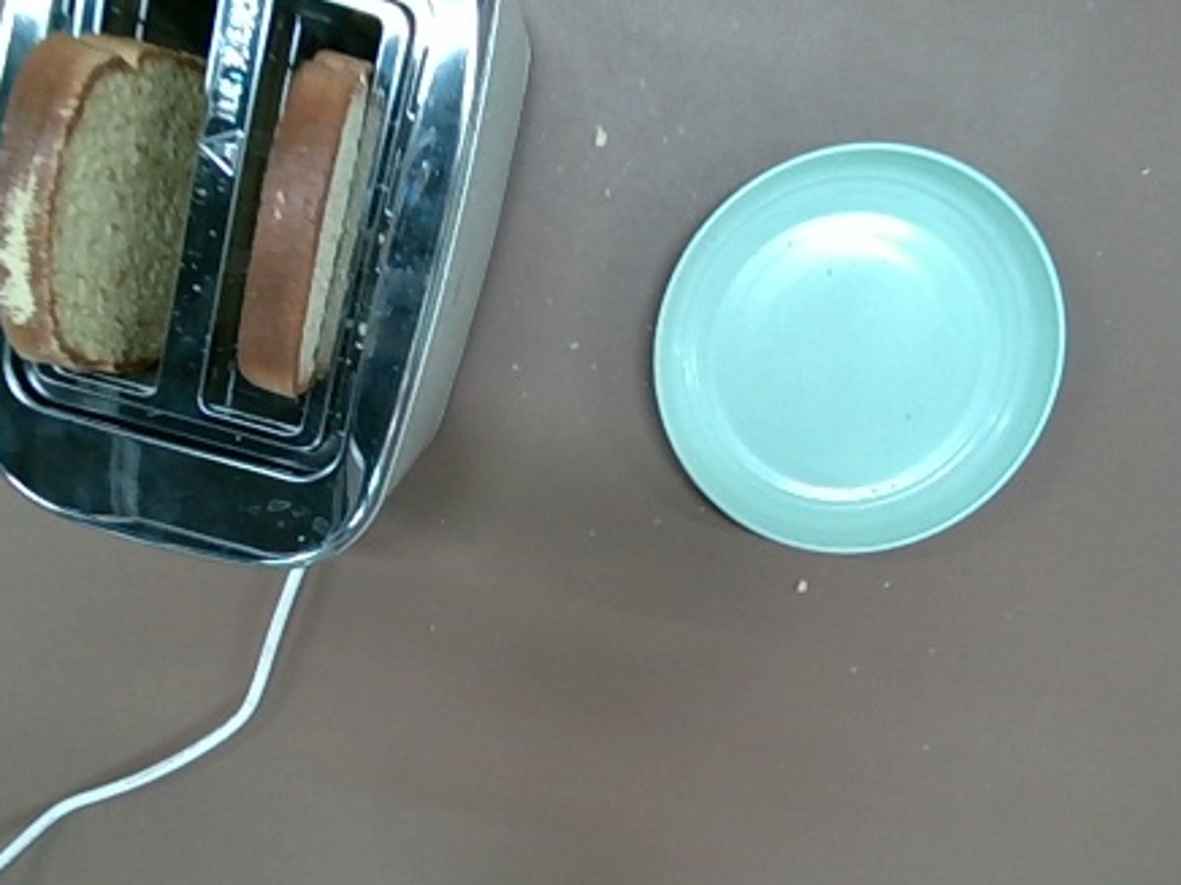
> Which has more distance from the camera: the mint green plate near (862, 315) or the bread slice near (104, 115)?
Comparing the mint green plate near (862, 315) and the bread slice near (104, 115), the more distant object is the mint green plate.
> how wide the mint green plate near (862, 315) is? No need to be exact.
The real width of the mint green plate near (862, 315) is roughly 20 centimetres.
